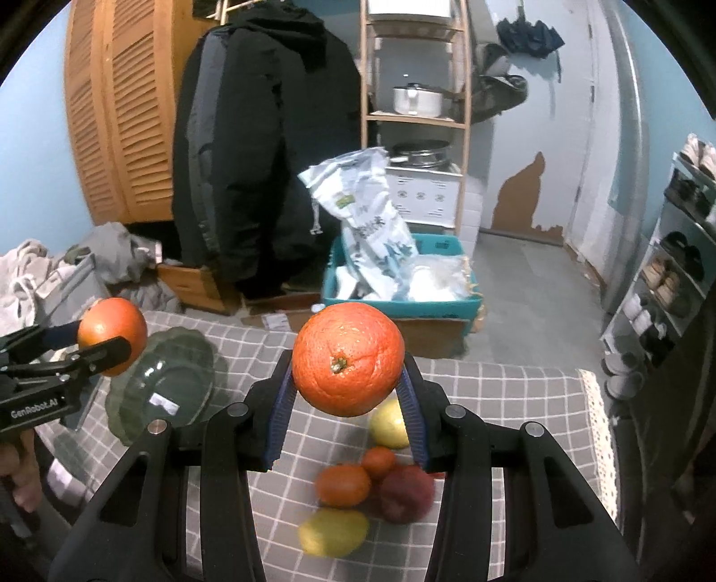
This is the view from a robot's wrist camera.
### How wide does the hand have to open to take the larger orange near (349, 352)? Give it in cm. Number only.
4.0

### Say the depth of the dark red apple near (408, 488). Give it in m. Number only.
0.230

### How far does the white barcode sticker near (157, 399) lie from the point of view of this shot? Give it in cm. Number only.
37.4

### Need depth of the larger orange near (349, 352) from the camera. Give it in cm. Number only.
8.8

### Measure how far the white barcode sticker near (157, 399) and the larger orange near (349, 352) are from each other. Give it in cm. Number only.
46.9

